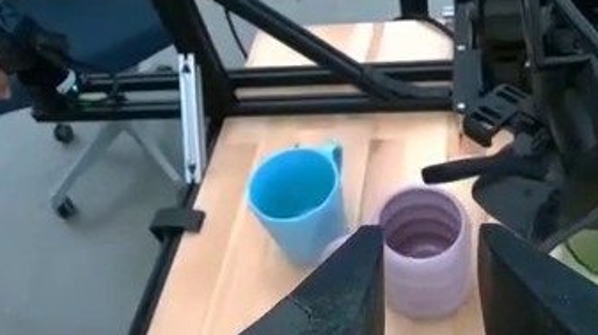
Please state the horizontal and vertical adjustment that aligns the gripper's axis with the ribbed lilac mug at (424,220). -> 28 mm right, 191 mm down
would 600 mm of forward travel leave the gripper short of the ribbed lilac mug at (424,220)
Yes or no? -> no
